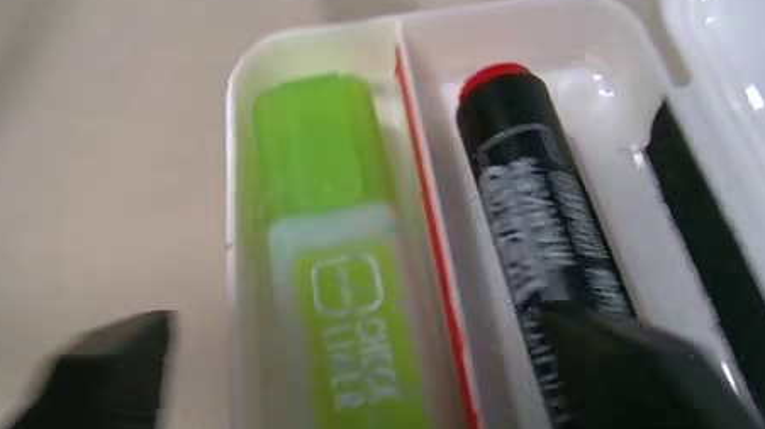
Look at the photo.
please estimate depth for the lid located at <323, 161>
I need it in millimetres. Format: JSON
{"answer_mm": 140}
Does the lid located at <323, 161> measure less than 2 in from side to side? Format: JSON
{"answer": true}
